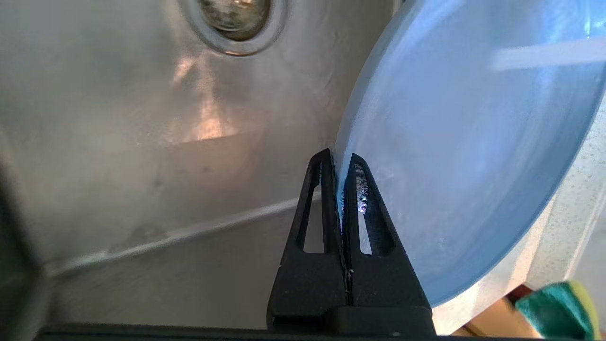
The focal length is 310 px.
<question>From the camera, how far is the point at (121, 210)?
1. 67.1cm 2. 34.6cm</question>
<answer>2.</answer>
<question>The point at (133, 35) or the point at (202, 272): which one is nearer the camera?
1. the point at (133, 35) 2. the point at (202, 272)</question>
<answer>1.</answer>
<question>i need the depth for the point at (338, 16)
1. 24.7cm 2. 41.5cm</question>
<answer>2.</answer>
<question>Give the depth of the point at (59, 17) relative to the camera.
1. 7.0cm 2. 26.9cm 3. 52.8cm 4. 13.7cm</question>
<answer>2.</answer>
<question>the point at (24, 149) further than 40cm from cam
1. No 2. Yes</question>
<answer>1.</answer>
